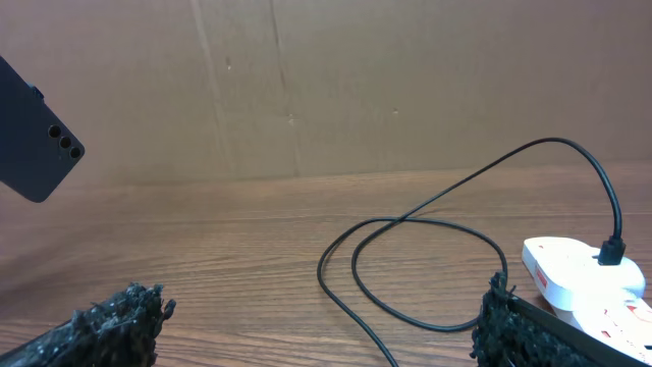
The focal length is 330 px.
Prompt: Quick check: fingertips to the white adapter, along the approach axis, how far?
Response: 13.3 centimeters.

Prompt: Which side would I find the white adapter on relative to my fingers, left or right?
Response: Right.

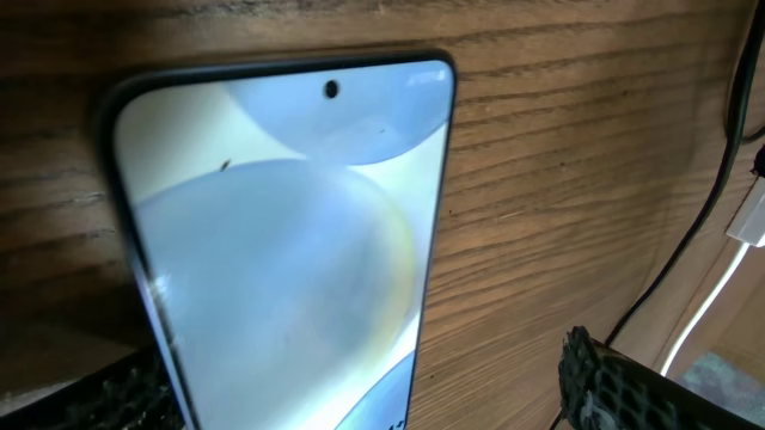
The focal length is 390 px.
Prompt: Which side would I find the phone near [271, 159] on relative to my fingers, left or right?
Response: Left.

